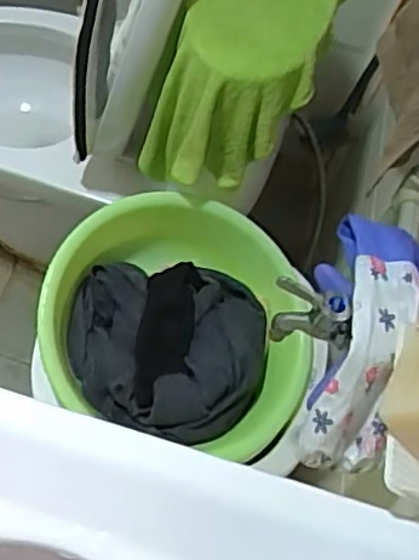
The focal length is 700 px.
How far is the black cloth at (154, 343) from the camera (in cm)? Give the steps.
Opposite edges: (66, 353), (266, 353)
Physical span: about 24.7 cm
Span in the image = 266 - 66 = 200 px
Distance from the camera = focal length * physical span / span in the image = 700 * 24.7 / 200 = 86.5 cm
